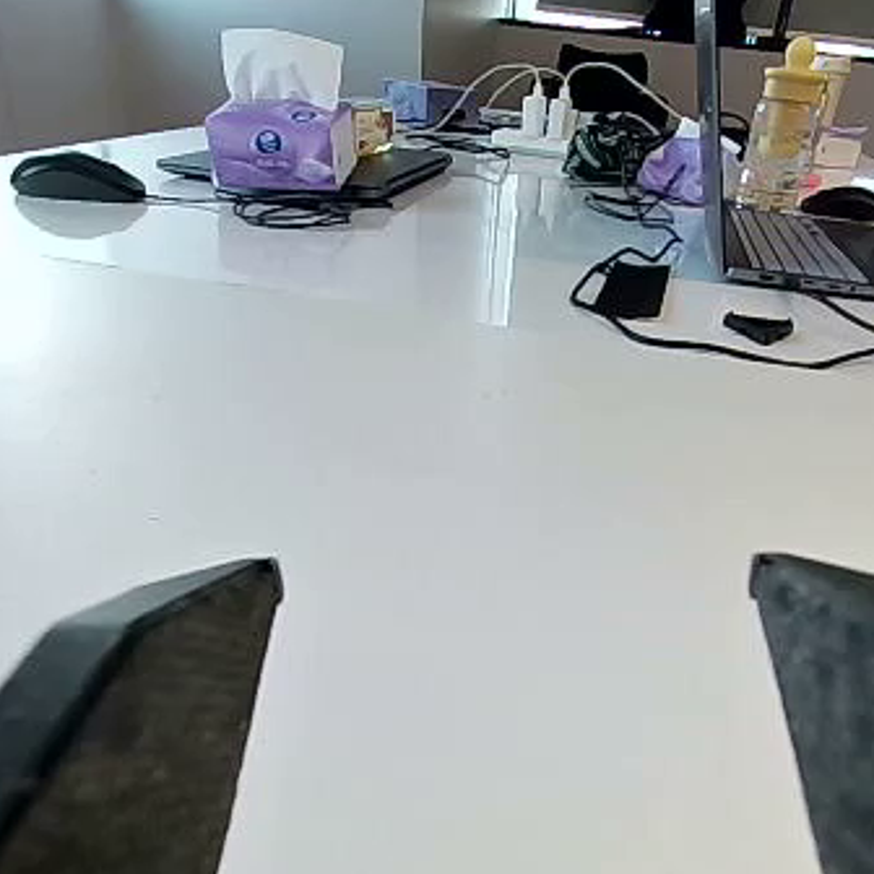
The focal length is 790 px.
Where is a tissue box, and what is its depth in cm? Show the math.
Location: (274, 146)
Opposite edges: (209, 145), (355, 145)
Apparent size = 355 - 209 = 146 px
Actual size ≈ 12.8 cm
Depth = focal length · actual size / apparent size = 790 · 12.8 / 146 = 69.3 cm
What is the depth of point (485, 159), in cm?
108.2
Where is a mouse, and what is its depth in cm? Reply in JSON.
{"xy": [53, 175], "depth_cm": 66.3}
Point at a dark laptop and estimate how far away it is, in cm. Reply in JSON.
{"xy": [771, 251], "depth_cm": 72.1}
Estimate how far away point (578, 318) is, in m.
0.53
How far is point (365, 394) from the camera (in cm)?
38.9
